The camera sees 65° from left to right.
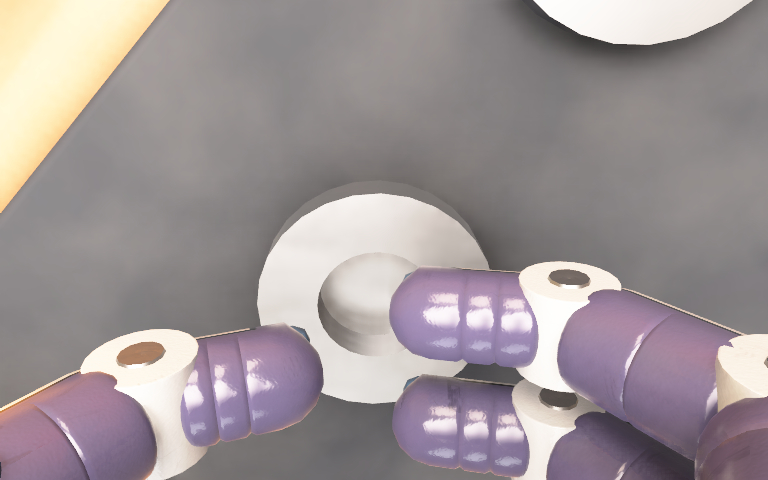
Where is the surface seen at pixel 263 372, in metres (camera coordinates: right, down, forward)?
(-0.020, 0.022, 0.100)

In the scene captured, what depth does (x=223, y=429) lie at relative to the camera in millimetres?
99

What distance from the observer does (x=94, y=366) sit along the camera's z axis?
9.7cm

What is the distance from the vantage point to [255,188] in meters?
0.142

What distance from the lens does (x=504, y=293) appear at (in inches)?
3.82

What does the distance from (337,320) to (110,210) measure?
0.061 metres

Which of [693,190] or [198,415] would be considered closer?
[198,415]

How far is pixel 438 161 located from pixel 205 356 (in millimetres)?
69

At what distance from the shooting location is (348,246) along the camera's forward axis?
5.40 inches

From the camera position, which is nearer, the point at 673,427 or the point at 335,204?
the point at 673,427

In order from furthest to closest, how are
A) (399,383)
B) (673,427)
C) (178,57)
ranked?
(399,383) → (178,57) → (673,427)

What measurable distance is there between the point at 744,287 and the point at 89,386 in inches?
5.99

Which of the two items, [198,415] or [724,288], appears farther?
[724,288]

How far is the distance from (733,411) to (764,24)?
0.333ft

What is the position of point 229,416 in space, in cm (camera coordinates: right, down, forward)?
(-2.5, 2.9, 9.8)

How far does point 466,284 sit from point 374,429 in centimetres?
8.5

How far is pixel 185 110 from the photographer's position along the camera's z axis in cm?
13.4

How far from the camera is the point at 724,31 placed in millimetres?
132

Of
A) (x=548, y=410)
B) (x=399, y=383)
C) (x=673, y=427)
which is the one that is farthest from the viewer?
(x=399, y=383)

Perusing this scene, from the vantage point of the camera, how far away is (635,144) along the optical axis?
14.1 cm

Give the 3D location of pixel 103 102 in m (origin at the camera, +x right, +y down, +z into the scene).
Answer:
(-0.062, -0.030, 0.133)

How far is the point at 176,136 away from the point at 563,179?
9.0 cm

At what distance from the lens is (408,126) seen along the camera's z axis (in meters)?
0.137
